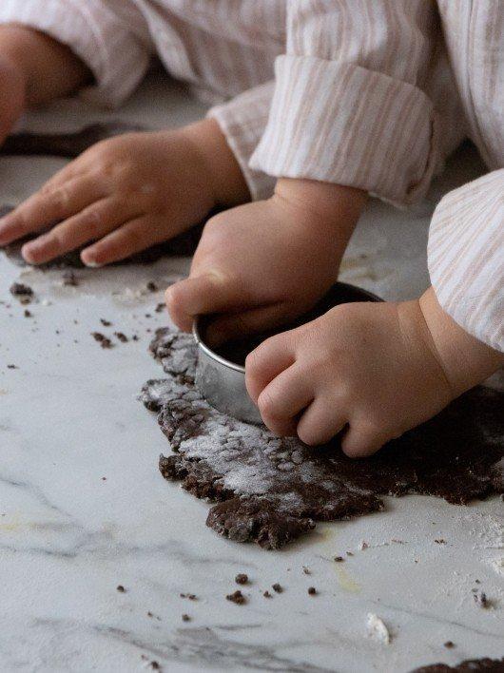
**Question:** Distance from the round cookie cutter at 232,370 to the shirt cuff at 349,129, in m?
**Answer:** It's about 0.13 m.

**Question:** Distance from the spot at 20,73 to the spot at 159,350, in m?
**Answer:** It's about 0.24 m.

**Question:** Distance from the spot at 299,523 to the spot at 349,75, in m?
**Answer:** It's about 0.20 m.

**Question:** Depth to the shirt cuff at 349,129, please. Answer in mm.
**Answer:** The depth is 579 mm.

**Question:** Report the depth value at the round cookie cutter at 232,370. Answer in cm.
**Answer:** Somewhere near 52 cm.

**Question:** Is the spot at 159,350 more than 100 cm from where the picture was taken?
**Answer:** no

